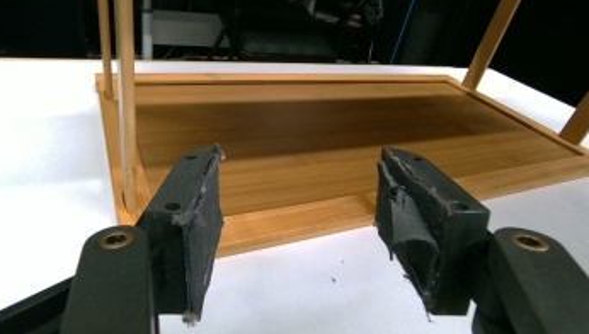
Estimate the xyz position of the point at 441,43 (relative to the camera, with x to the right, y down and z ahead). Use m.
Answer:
(0.572, -0.483, 1.469)

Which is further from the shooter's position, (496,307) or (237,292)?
(237,292)

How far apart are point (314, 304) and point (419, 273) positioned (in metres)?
0.11

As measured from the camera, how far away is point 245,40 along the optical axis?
126.8cm

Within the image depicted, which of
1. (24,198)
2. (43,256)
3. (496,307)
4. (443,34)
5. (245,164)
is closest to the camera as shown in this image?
(496,307)

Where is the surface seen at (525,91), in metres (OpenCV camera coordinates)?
(0.355, -0.117, 0.590)

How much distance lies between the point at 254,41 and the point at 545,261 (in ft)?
4.28

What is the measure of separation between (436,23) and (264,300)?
155.9 cm

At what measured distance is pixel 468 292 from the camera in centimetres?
7.9

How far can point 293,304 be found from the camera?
18.4 cm

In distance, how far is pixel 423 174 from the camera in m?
0.09

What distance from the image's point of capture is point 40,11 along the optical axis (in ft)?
4.58

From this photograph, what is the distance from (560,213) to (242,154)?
25.6cm

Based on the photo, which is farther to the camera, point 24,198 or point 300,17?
point 300,17

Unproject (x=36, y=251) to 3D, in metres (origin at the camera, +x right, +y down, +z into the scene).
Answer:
(-0.126, 0.041, 0.172)

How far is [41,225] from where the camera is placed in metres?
0.18

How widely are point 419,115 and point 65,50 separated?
1.57m

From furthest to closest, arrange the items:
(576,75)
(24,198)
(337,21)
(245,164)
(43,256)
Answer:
(337,21) → (576,75) → (245,164) → (24,198) → (43,256)

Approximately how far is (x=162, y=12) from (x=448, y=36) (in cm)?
116.6

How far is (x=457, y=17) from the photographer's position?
4.505 feet

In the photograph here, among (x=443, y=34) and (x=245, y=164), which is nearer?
(x=245, y=164)

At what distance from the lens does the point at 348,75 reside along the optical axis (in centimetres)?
45.7

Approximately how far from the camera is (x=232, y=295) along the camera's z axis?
17.9 cm
